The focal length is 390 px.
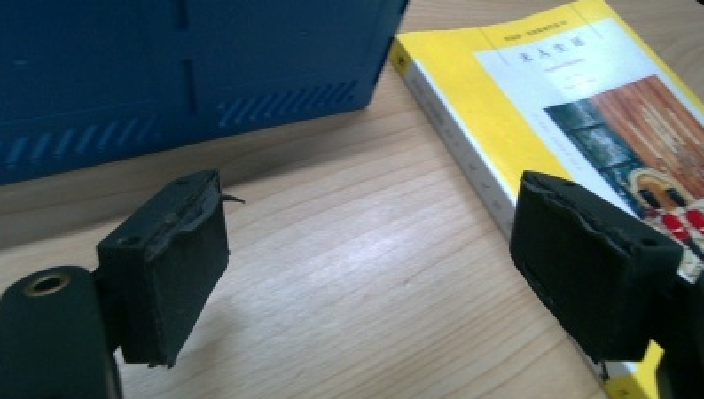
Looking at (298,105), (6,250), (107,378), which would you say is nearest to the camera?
(107,378)

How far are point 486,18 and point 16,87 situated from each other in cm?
27.8

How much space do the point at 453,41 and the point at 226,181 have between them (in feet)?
0.496

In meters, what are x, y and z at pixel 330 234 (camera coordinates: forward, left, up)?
(0.149, 0.008, -0.014)

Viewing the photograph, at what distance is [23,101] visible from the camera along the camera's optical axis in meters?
0.109

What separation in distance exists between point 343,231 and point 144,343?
0.093 m

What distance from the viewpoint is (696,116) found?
0.689ft

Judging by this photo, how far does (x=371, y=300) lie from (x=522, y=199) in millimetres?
67

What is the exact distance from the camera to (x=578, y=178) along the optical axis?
0.591ft

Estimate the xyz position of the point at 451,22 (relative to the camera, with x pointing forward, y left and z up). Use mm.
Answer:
(264, -68, 122)

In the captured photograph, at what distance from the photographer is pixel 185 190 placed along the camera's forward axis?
8.0 centimetres

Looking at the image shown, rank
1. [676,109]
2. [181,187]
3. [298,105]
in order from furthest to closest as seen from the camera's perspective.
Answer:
[676,109]
[298,105]
[181,187]

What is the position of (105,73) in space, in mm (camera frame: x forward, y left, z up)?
(114, 75, 38)

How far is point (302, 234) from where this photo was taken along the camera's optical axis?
0.146 metres

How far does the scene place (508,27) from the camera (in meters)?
0.233

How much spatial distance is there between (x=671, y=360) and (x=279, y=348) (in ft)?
0.320

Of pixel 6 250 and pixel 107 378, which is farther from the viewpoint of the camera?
pixel 6 250

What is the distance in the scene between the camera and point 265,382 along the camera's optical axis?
116 millimetres

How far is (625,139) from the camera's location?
20.0 cm

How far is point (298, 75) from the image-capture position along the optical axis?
0.507 ft

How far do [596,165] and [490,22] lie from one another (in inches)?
5.70

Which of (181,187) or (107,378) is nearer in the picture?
(107,378)

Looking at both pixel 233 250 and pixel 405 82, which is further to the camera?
pixel 405 82
